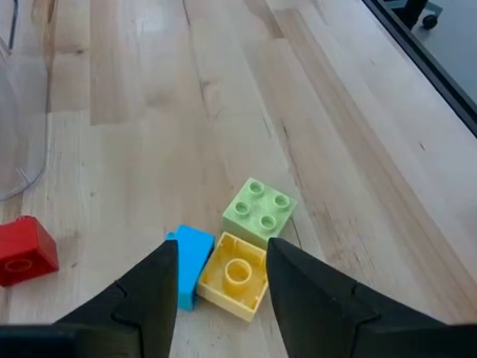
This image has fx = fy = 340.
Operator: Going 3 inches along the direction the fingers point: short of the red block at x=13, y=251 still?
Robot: No
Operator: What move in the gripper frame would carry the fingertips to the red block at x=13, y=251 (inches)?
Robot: 3.9 inches left, 1.1 inches down and 2.0 inches forward
